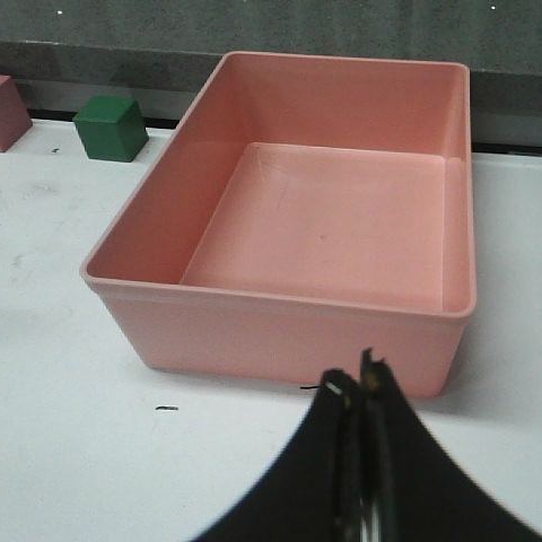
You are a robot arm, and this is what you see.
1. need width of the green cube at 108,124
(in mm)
65 mm
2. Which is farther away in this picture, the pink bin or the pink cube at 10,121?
the pink cube
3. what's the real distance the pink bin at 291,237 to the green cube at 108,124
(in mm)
230 mm
